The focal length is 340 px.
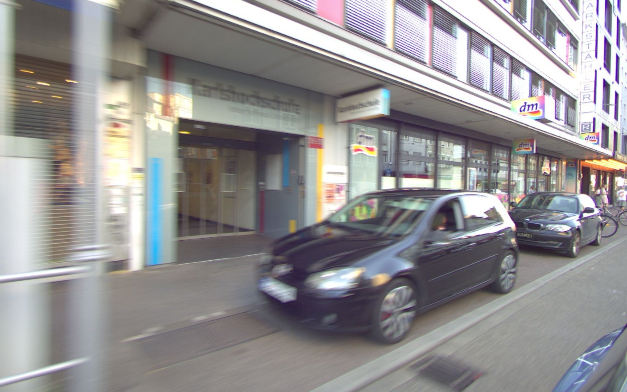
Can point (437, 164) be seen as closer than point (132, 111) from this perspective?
No

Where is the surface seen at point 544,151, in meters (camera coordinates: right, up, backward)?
(12.07, 2.24, -17.84)

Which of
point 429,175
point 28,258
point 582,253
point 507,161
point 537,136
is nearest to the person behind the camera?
point 28,258

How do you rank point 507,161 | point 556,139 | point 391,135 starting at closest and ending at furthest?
point 391,135, point 556,139, point 507,161

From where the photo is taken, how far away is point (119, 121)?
206 inches

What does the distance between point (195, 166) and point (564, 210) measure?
37.1ft

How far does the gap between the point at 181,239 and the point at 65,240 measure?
2.89 metres

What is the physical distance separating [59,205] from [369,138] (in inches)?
263

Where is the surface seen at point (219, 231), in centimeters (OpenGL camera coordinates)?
(-256, -92, -934)

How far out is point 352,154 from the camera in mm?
8543

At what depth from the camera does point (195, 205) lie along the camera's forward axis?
500 inches

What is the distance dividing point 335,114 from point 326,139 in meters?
0.66

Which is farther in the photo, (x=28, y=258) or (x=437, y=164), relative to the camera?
(x=437, y=164)

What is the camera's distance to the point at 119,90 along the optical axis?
5.25 meters

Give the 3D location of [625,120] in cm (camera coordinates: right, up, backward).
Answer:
(2994, 700, -3274)

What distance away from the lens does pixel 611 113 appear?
27.9m

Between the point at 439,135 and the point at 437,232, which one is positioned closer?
the point at 437,232

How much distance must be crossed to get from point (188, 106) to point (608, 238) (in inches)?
492

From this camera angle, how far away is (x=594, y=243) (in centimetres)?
937

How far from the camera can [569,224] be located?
7.59 m

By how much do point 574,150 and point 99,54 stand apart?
24.0 meters

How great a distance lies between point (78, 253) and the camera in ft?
17.4

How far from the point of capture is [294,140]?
7897 mm
